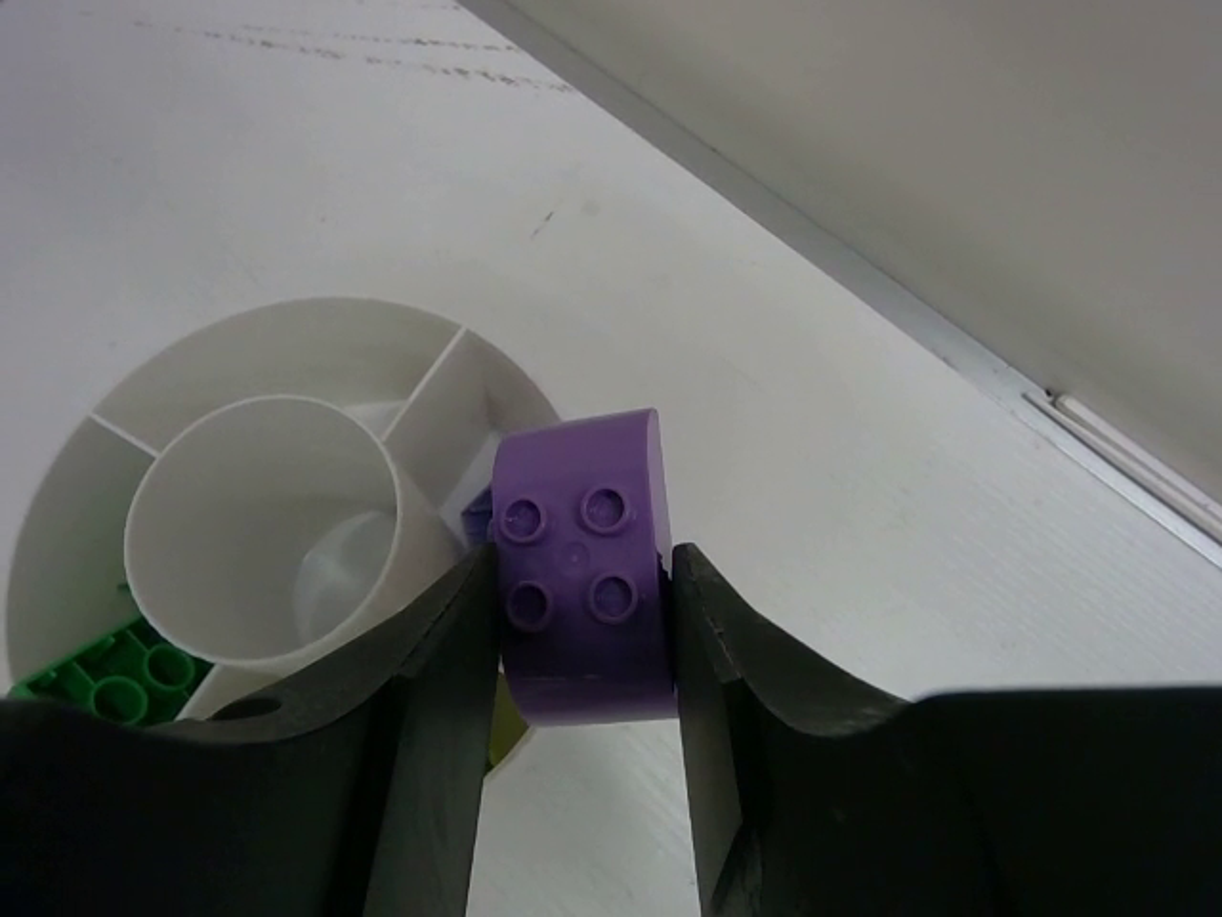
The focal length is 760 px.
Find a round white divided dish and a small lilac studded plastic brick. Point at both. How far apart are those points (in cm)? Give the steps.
Round white divided dish: pixel (281, 535), depth ≈ 20.6 cm
Small lilac studded plastic brick: pixel (579, 488), depth ≈ 14.3 cm
Difference in the image plane ≈ 8.6 cm
Depth difference = 20.6 − 14.3 = 6.3 cm
Distance = √(difference in the image plane² + depth difference²) = √(8.6² + 6.3²) = 10.7 cm
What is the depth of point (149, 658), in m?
0.189
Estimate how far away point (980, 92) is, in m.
0.264
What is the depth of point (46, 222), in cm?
33.2
